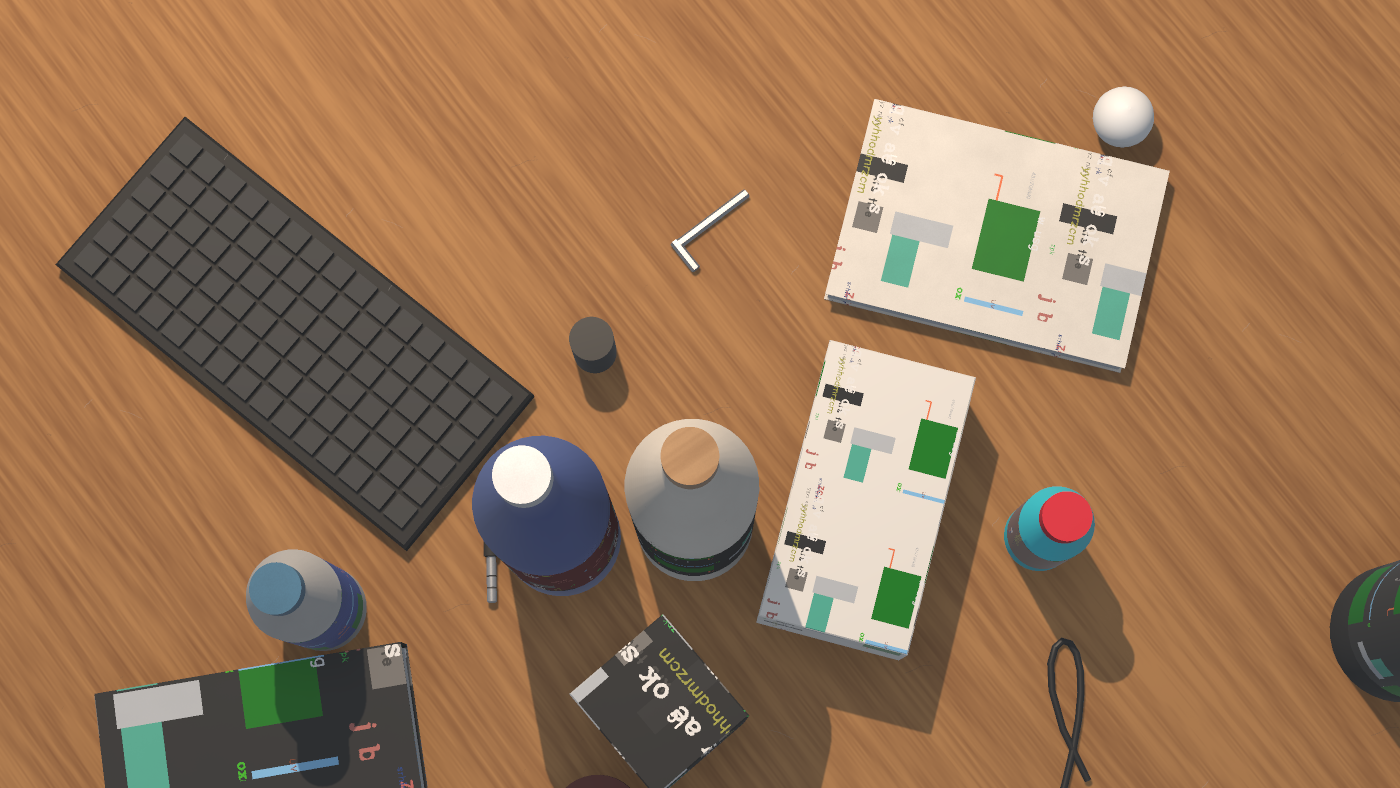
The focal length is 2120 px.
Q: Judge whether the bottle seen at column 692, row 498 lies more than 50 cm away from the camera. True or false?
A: true
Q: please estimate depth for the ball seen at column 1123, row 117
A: 138 cm
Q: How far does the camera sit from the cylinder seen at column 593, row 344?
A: 135 cm
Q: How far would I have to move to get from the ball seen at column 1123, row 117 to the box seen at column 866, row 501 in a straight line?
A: 31 cm
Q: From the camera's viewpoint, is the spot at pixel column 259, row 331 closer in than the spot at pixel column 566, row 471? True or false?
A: false
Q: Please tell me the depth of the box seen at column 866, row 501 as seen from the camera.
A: 131 cm
